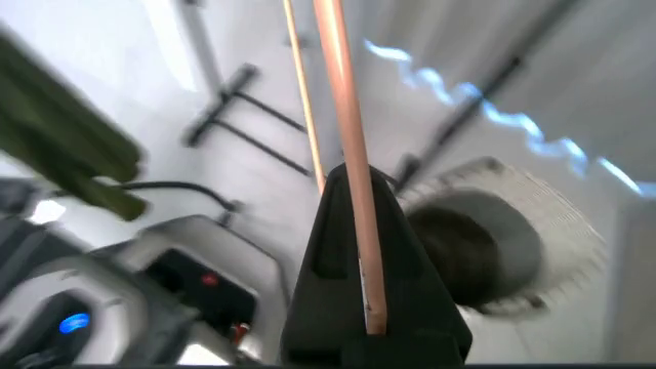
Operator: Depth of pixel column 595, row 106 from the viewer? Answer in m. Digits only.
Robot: 1.16
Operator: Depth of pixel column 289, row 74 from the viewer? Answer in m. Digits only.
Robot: 1.34
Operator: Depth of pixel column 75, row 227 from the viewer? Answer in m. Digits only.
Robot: 1.05
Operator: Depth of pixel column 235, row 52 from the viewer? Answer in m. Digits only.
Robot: 1.34
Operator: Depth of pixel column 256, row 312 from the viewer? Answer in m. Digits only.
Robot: 0.80
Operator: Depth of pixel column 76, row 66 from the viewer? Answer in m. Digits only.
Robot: 1.23
